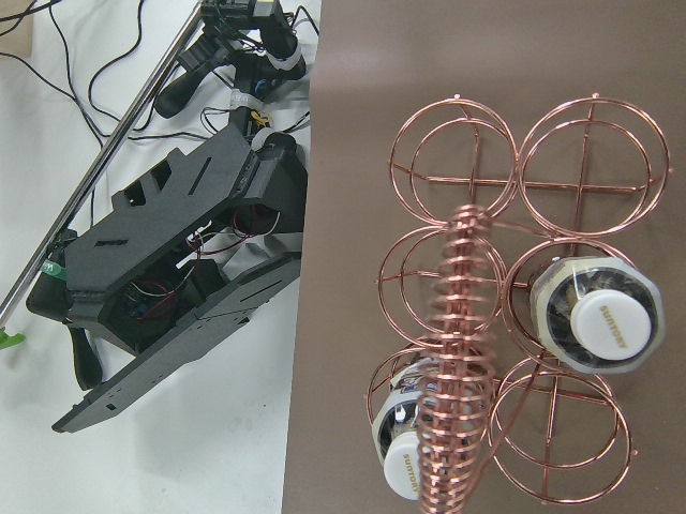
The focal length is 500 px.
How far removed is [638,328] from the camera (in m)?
0.26

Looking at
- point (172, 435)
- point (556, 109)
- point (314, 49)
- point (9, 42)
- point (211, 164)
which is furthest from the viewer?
point (9, 42)

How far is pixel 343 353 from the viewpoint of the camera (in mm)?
497

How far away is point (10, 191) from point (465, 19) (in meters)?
0.77

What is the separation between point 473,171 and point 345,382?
23.7 centimetres

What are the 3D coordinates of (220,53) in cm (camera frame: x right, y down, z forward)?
(-14.6, -24.6, 59.1)

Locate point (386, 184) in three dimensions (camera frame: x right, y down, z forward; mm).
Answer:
(41, -73, 480)

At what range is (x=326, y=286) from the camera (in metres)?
0.50

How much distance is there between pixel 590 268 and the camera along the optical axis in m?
0.28

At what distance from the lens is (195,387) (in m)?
0.69

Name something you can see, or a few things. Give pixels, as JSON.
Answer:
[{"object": "coil handle", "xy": [462, 353]}]

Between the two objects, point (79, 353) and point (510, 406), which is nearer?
point (510, 406)

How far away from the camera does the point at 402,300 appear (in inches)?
18.72

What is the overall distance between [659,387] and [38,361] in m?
0.85

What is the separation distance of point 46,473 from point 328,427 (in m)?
0.57

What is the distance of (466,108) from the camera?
17.74 inches

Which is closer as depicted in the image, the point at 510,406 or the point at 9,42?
the point at 510,406

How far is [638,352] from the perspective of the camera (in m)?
0.26
